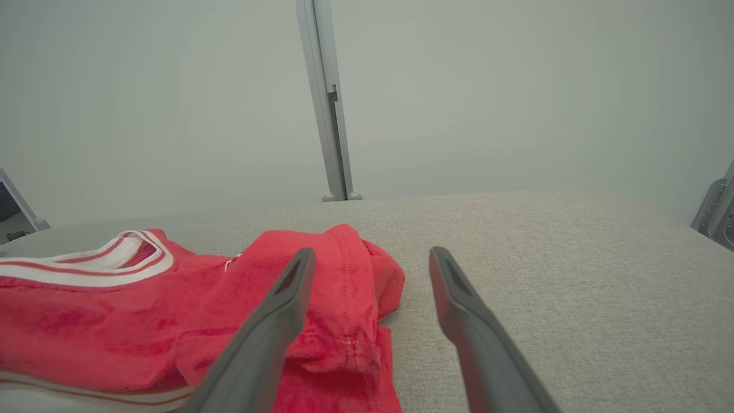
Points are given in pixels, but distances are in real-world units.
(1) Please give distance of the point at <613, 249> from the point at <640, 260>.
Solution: 2.4 cm
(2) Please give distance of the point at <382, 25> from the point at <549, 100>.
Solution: 40.8 cm
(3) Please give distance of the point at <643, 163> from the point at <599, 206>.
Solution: 52.4 cm
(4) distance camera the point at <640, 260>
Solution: 26.0 cm
